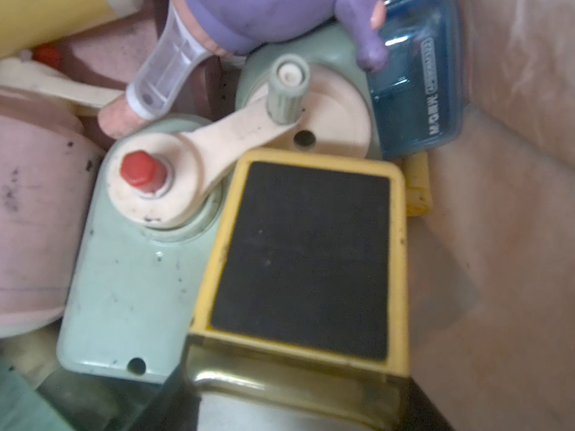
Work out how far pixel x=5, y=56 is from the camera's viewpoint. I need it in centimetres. about 9.9cm
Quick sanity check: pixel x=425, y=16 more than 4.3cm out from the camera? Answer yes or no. yes
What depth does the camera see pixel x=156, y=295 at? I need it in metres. about 0.096m
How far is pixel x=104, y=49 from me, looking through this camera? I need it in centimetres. about 10.8cm
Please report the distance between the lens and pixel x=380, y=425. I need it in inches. about 2.6in
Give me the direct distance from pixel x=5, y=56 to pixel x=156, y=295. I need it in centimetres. about 9.1cm
